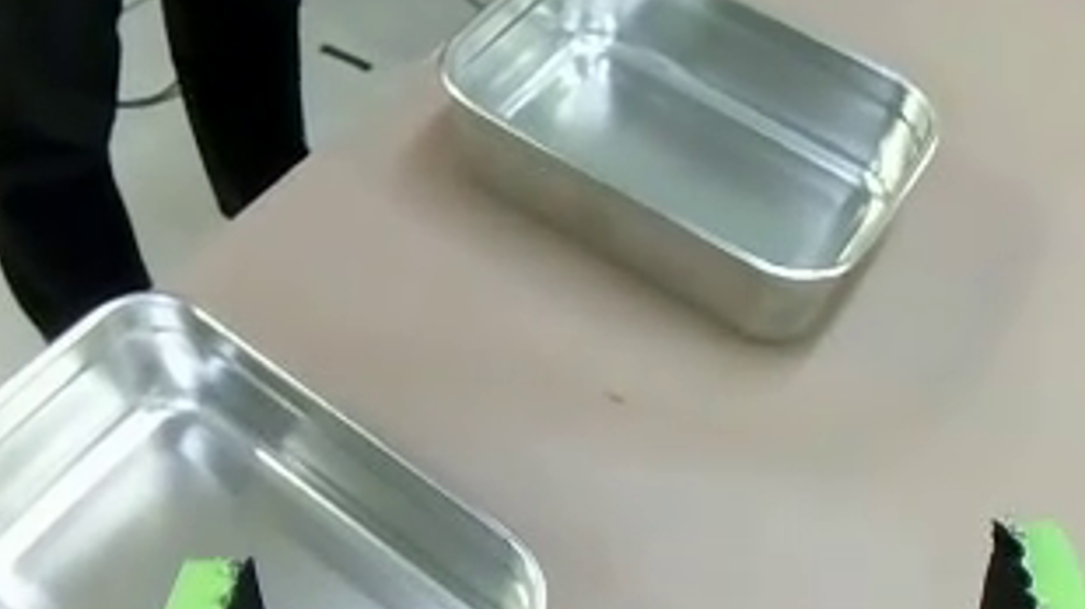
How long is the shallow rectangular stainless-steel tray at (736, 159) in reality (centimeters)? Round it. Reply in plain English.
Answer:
I make the shallow rectangular stainless-steel tray at (736, 159) about 19 cm.
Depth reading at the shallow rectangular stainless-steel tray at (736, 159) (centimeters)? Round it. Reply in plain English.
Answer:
Roughly 54 cm from the viewpoint.
